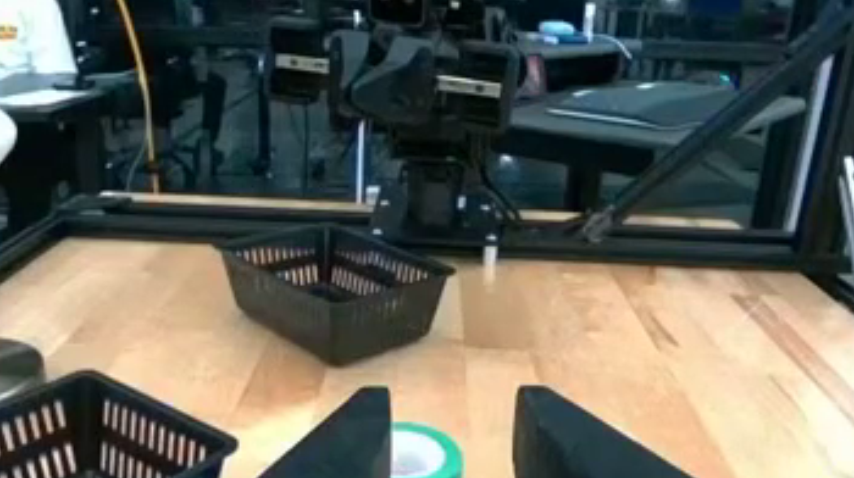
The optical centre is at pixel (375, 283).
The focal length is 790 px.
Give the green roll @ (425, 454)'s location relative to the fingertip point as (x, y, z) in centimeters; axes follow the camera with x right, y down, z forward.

(1.5, 6.6, 28.7)

